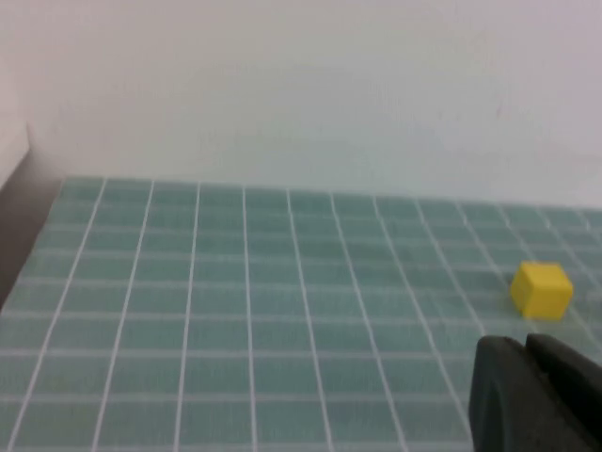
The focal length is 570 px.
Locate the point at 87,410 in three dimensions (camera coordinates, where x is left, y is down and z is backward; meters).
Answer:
(0.140, 0.117, -0.377)

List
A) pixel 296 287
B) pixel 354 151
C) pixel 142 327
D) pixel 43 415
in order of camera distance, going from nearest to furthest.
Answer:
pixel 43 415 → pixel 142 327 → pixel 296 287 → pixel 354 151

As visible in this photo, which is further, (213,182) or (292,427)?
(213,182)

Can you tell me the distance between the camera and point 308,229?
600 millimetres

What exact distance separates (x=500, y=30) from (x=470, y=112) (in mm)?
89

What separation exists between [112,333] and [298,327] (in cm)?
14.5

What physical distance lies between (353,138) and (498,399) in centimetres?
56.5

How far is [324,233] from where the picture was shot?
59.7 centimetres

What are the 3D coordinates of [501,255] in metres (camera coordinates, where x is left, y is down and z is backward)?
(-0.208, 0.025, -0.602)

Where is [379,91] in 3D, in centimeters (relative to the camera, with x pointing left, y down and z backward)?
(-8.3, -15.1, -61.7)

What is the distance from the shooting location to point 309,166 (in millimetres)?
657

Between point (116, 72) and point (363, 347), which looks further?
point (116, 72)

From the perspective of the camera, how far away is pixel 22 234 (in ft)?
2.19

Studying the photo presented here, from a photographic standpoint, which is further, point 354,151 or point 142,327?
point 354,151

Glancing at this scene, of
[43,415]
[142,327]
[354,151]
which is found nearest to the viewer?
[43,415]

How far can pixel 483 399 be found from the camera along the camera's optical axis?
108 millimetres

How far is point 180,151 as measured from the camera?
0.63m

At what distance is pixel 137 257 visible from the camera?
0.52 metres

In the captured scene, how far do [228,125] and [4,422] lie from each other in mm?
366

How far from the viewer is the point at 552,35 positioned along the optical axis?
60.2 centimetres

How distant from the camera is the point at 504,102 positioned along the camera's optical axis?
2.092 ft

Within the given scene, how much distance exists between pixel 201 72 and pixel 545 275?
0.39 meters

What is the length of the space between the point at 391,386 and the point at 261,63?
348 millimetres
